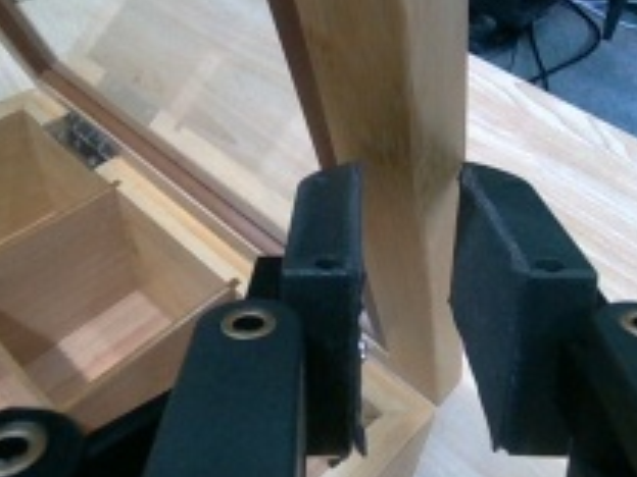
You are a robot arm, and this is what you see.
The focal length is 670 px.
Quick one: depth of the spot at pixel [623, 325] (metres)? The camera is 0.07 metres from the spot at pixel [623, 325].
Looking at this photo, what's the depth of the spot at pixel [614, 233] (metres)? Somewhere near 0.36 metres.
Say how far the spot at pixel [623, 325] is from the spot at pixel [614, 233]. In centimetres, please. Somewhere around 32 centimetres.
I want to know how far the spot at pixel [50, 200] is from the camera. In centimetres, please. I'd say 33 centimetres.
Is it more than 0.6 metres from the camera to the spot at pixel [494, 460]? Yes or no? no
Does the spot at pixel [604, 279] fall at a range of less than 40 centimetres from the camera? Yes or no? yes
